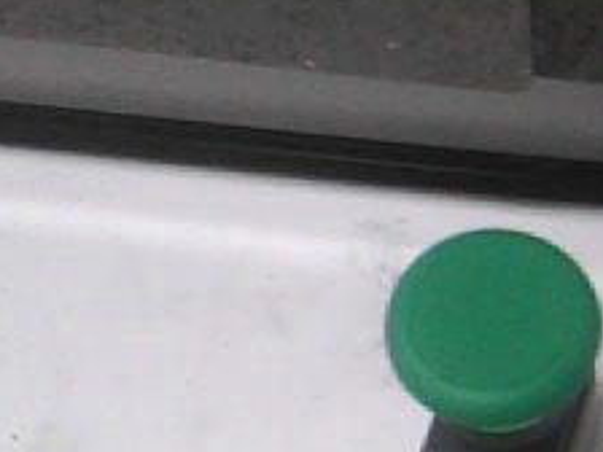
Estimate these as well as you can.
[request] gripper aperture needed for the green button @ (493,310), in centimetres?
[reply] ~3.7 centimetres
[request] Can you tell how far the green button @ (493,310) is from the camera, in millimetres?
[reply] ~230 millimetres
